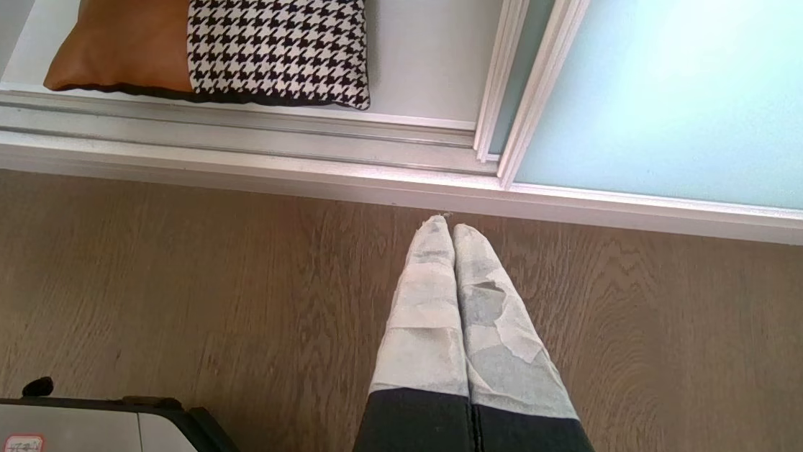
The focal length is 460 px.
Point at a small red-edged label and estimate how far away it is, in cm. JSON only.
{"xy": [21, 445], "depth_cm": 40.0}
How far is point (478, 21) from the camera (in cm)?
72.9
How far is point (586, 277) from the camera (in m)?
0.72
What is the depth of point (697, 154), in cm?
53.0
